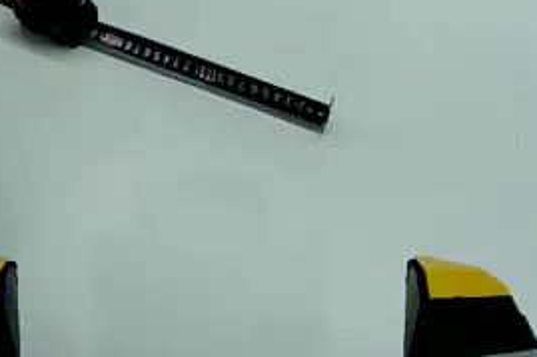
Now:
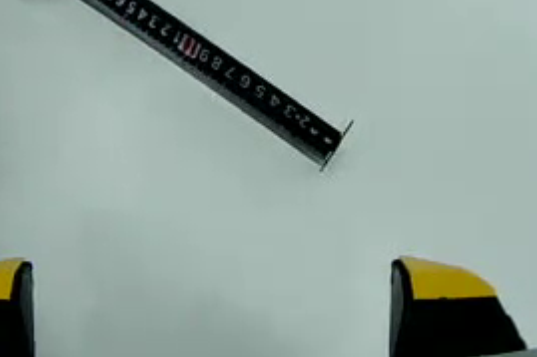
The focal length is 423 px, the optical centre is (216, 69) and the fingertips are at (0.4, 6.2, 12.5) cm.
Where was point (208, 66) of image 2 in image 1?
[224, 84]
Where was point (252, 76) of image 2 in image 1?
[258, 83]
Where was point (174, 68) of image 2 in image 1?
[198, 92]
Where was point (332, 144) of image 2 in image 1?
[324, 116]
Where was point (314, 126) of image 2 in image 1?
[309, 106]
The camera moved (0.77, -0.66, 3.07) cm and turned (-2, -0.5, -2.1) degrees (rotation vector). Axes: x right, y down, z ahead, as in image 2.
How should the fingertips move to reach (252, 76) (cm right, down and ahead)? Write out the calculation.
In image 1: (258, 83)
Lens distortion: small
With the camera's turn undone = (258, 83) rotated by (2, 0.5, 2.1) degrees = (261, 70)
Shift in x = 261 - 252 = 9 px, too small to triangulate
Depth ≈ 30.9 cm
Right of the camera = (x - centre x) · depth / focal length = (252 - 216) · 30.9 / 423 = 2.6 cm
Down from the camera = (y - centre y) · depth / focal length = (76 - 69) · 30.9 / 423 = 0.5 cm
From the fingertips = (right, down, depth) - fingertips = (2.6, 0.5, 30.9) - (0.4, 6.2, 12.5) = (2.2, -5.7, 18.4) cm
Would the fingertips close on that exact spot? no
